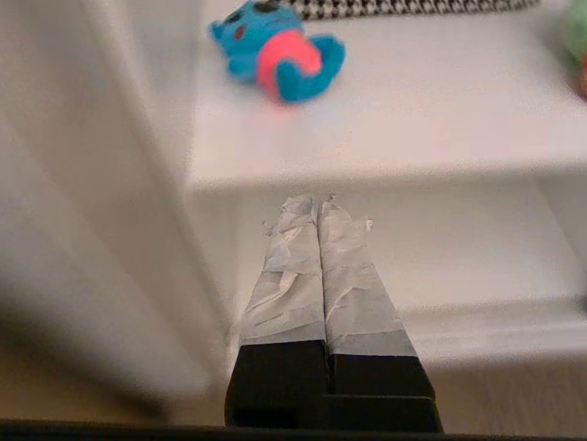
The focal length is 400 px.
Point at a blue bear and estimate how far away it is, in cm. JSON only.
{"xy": [291, 62], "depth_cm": 48.0}
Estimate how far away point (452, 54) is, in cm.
55.8
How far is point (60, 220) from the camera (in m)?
0.296
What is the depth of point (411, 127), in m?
0.480
